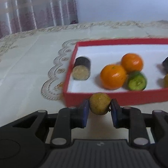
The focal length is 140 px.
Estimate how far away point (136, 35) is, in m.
0.463
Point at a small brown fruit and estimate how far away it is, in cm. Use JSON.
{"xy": [100, 103], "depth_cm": 13.8}
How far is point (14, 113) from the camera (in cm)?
18.8
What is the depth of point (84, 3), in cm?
121.7
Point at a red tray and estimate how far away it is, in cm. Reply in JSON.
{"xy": [145, 98], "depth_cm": 19.1}
